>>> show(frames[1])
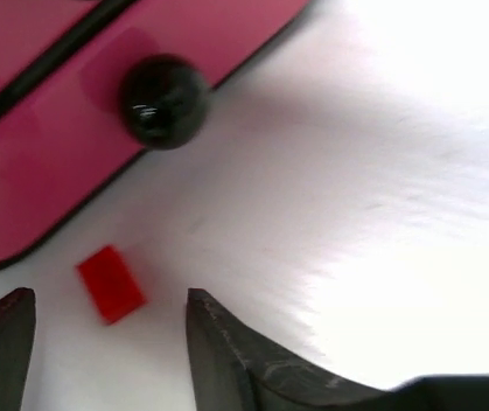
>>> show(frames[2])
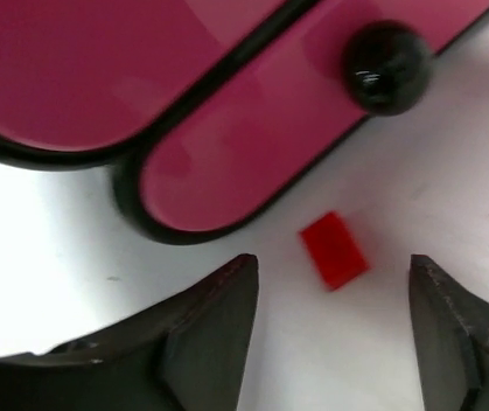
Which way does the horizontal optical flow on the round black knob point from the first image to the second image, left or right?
right

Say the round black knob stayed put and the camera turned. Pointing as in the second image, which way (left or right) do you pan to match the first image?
right

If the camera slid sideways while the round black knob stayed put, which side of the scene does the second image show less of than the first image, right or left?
right

